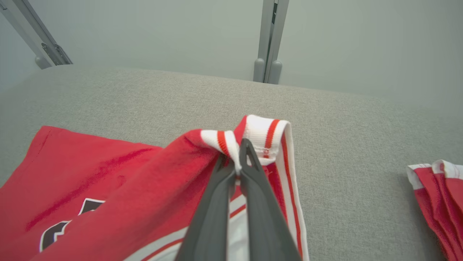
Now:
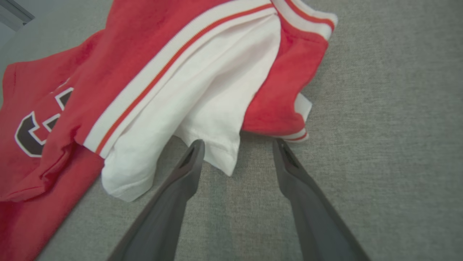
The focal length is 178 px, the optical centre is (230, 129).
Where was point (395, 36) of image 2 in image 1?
[337, 222]
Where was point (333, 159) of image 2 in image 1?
out of view
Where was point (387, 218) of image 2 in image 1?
out of view
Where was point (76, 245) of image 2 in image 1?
out of view
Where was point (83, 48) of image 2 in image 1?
[127, 152]
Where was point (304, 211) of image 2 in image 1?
on the gripper
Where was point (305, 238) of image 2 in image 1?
on the gripper
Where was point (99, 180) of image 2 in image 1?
out of view
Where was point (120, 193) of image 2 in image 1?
out of view
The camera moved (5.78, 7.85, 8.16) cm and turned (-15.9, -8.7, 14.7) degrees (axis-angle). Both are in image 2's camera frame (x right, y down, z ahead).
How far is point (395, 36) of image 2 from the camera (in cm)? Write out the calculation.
Match in image 1: (337, 222)
Lens distortion: too large to triangulate
Depth ~ 11.9 cm
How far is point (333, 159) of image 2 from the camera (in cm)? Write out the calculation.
Match in image 1: out of view, so can't triangulate
Depth ~ 10.6 cm
